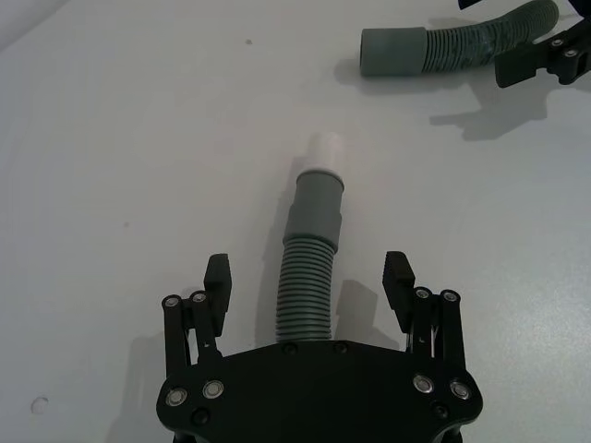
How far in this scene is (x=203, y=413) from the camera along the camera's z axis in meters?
0.103
